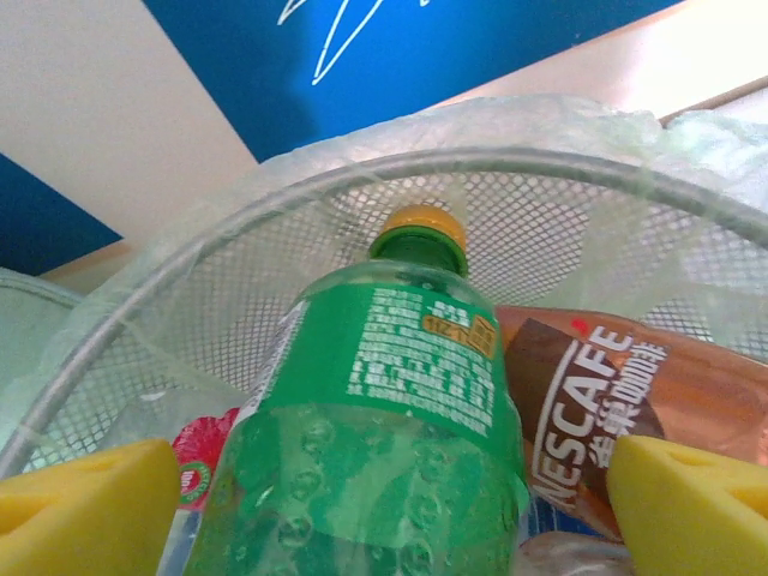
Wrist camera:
Prompt: Tell me whether the brown Nescafe bottle located at column 612, row 396 sits left of the fingers. (yes/no)
Response: no

Prompt: What's the distance from the claw tips to the green bottle located at column 396, row 407?
Response: about 0.6 inches

Prompt: What's the along-axis gap between the gripper tips and the brown Nescafe bottle located at column 612, row 396?
Response: about 0.6 inches

